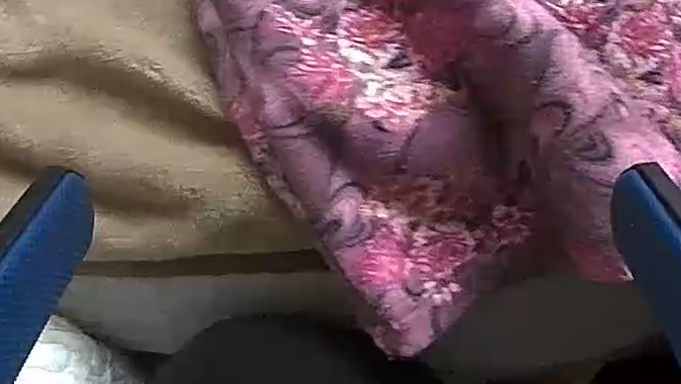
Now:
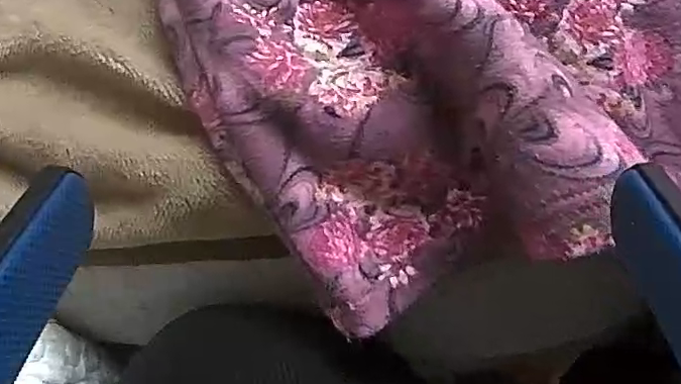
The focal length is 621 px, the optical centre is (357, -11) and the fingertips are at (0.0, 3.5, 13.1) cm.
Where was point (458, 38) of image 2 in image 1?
[513, 53]
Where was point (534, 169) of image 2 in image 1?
[589, 189]
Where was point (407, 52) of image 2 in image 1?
[455, 63]
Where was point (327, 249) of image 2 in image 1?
[371, 267]
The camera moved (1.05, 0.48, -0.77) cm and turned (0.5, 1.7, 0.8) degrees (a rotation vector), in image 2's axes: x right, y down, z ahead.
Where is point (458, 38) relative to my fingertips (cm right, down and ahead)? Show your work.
In image 1: (513, 53)
Lens distortion: small
Without the rotation = (513, 53) rotated by (-0.5, -1.7, -0.8) degrees = (495, 56)
Shift in x = 495 - 458 = 37 px
Pixels from centre = 495 - 357 = 138 px
Depth = (focal length × move right - pixels from centre × move ahead) / shift = (621 × 1.05 - 138 × (-0.77)) / 37 = (652.05 - (-106.26)) / 37 = 758.31 / 37 = 20.5 cm
Right of the camera = (x - centre x) × depth / focal length = (458 - 357) × 20.5 / 621 = 3.3 cm
Down from the camera = (y - centre y) × depth / focal length = (38 - (-11)) × 20.5 / 621 = 1.6 cm
Offset = (right, down, depth) - fingertips = (3.3, 1.6, 20.5) - (0.0, 3.5, 13.1) = (3.3, -1.9, 7.4) cm
Is that point where the fingertips would close? no
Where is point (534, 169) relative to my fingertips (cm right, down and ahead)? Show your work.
In image 1: (589, 189)
Lens distortion: too large to triangulate
Depth ≈ 16.9 cm
Right of the camera ≈ 5.1 cm
Down from the camera ≈ 5.2 cm
Offset = (right, down, depth) - fingertips = (5.1, 5.2, 16.9) - (0.0, 3.5, 13.1) = (5.1, 1.7, 3.8) cm
Is that point where the fingertips would close? no
